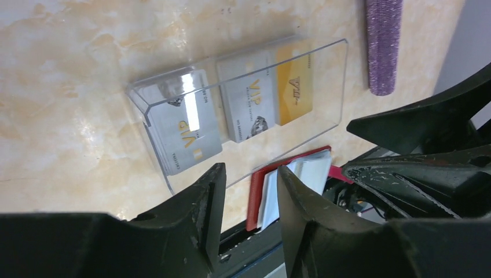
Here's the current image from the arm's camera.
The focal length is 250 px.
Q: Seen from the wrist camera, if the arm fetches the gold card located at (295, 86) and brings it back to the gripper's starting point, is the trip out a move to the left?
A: no
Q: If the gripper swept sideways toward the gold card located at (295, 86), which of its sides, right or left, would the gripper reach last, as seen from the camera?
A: right
